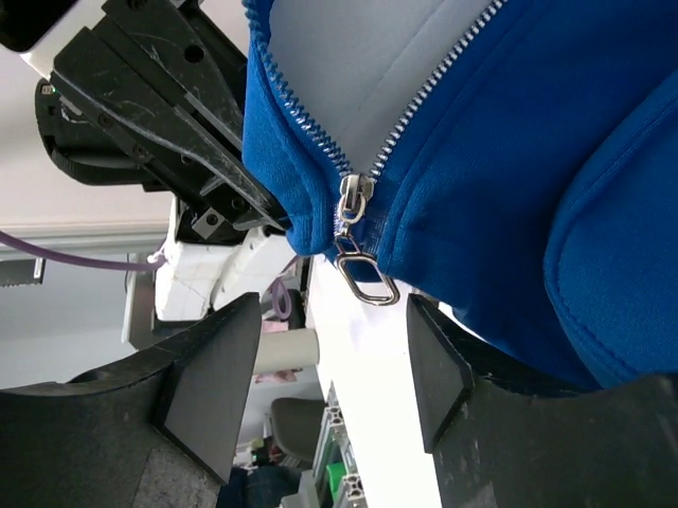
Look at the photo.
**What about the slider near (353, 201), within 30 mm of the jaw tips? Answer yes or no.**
no

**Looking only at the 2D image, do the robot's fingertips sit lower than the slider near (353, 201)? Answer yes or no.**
yes

